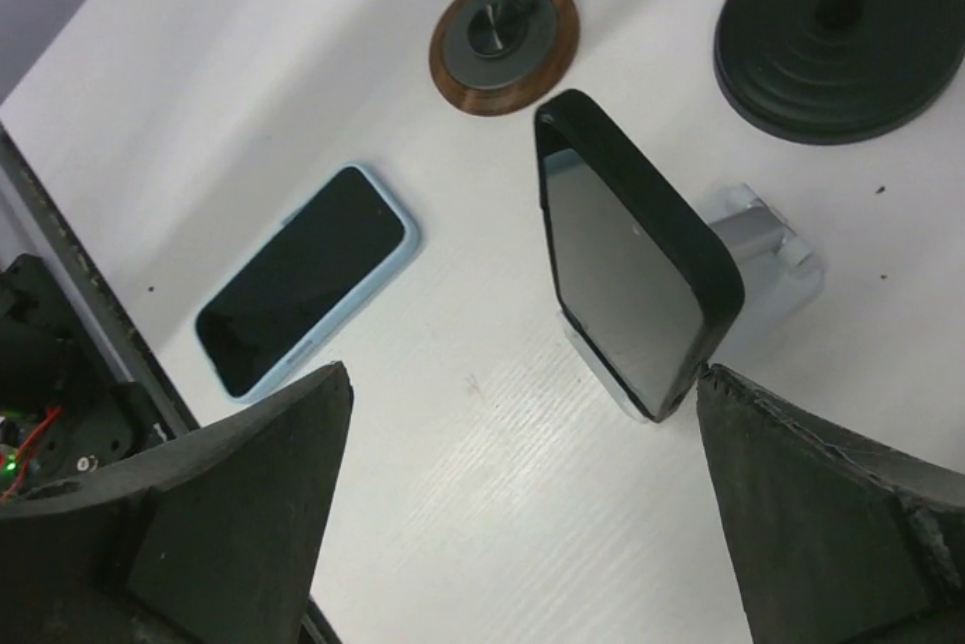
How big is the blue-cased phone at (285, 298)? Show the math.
Physical span ≈ 14.9 cm
Edges: (213, 367), (393, 197)
Apparent span = √((393 − 213)² + (367 − 197)²) = 248 px
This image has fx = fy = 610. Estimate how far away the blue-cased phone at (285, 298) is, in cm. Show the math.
Distance = focal length × physical span / apparent span = 610 × 14.9 / 248 = 36.6 cm
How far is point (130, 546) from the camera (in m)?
0.07
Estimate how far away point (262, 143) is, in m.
0.41
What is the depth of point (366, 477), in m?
0.33
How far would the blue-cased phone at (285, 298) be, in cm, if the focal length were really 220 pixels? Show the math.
Distance = focal length × physical span / apparent span = 220 × 14.9 / 248 = 13.2 cm
